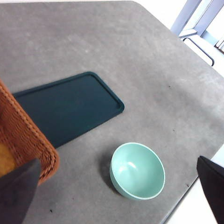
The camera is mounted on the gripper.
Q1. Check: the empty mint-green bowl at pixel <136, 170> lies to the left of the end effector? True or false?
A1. False

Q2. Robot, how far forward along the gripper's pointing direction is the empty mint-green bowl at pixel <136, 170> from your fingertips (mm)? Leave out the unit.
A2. 293

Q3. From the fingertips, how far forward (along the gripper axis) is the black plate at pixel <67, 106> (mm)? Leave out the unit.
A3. 388

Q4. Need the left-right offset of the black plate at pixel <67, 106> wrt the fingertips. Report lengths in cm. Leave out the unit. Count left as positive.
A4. 13.0

